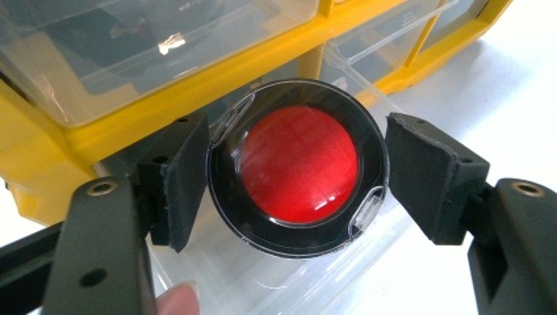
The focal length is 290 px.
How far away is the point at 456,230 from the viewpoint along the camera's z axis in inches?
3.21

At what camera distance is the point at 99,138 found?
0.098m

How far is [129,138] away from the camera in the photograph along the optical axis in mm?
106

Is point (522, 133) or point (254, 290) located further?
point (522, 133)

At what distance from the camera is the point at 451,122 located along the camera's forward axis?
0.260 meters

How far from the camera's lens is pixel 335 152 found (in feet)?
0.301

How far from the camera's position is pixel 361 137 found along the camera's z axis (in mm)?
93

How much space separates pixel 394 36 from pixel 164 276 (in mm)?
211

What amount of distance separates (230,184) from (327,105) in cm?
4.0

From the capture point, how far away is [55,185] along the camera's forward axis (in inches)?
3.60

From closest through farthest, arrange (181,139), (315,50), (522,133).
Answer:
(181,139)
(315,50)
(522,133)

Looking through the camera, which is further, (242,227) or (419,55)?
(419,55)

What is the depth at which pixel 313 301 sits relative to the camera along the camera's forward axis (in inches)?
7.19

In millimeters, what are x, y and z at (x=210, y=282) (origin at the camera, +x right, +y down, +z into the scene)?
(-45, 82, 187)

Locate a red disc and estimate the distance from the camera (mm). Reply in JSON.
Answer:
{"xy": [298, 164], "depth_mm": 91}

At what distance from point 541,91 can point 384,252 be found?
24.8 centimetres

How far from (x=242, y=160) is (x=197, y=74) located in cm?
4.6

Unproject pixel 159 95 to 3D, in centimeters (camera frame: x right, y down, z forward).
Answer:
(-4.5, -2.4, 10.8)
